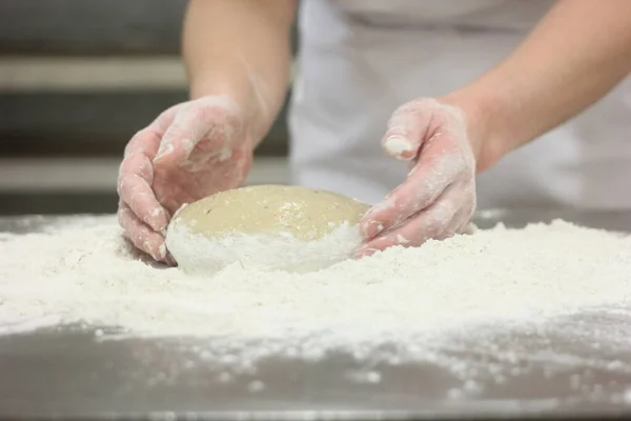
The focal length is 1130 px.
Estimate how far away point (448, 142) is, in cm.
94.2
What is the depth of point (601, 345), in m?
0.747
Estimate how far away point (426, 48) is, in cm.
125.3
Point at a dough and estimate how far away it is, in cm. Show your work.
Pixel: (265, 229)
Endpoints: (166, 236), (358, 221)
Apparent span = sqrt((358 - 166)^2 + (236 - 221)^2) = 193 px
True span: about 15.5 cm
Distance = focal length * true span / apparent span = 1130 * 15.5 / 193 = 90.8 cm
